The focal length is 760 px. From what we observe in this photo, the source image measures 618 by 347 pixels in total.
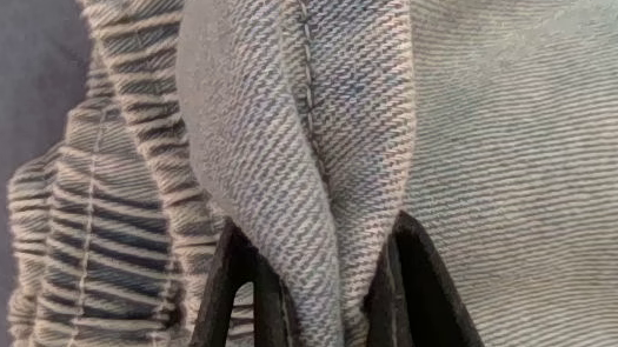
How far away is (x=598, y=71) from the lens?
7.29 inches

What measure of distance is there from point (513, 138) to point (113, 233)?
0.104m

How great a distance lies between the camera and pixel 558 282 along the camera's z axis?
186 millimetres

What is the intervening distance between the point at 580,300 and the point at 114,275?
4.72 inches

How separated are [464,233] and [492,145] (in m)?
0.021

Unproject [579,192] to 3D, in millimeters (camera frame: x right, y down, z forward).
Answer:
(63, 5, 181)

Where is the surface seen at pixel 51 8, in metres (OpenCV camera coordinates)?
(-0.086, -0.054, 0.251)

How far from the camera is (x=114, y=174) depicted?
0.197 metres

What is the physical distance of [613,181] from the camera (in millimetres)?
182

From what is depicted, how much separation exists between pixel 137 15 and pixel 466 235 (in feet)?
0.314

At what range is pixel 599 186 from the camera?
0.182 metres

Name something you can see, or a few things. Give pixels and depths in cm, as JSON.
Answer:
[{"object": "waistband", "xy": [98, 259], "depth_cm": 20.1}]

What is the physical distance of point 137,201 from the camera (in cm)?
19.8

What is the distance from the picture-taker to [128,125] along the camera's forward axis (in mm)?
191

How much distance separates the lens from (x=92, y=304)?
203mm
